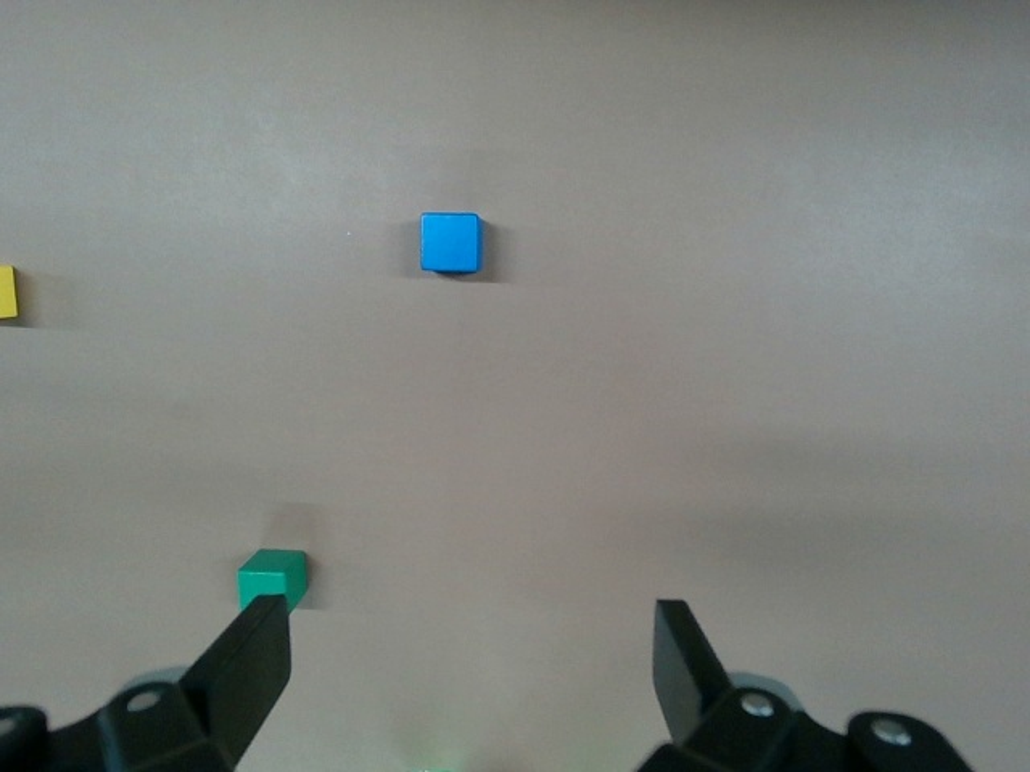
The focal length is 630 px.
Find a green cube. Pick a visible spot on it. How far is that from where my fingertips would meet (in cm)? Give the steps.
Where the fingertips would meet: at (478, 615), depth: about 16.4 cm
Green cube: at (274, 571), depth: about 61.0 cm
Forward = object depth - fingertip depth = 61.0 - 16.4 = 44.6 cm
Right of the fingertips: about -23.0 cm
Down from the fingertips: about 12.1 cm
Distance = sqrt(forward^2 + right^2 + down^2) = sqrt(44.6^2 + (-23.0)^2 + 12.1^2) = 51.6 cm
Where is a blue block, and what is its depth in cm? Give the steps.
Pixel: (453, 234)
Edges: (422, 242), (482, 242)
Size in the image = 482 - 422 = 60 px
True size: about 5.1 cm
Distance from the camera = focal length * true size / size in the image = 630 * 5.1 / 60 = 53.5 cm
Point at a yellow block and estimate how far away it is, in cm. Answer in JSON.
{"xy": [8, 298], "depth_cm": 60.2}
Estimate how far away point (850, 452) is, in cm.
60.8
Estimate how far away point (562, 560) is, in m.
0.642
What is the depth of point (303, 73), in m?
0.562
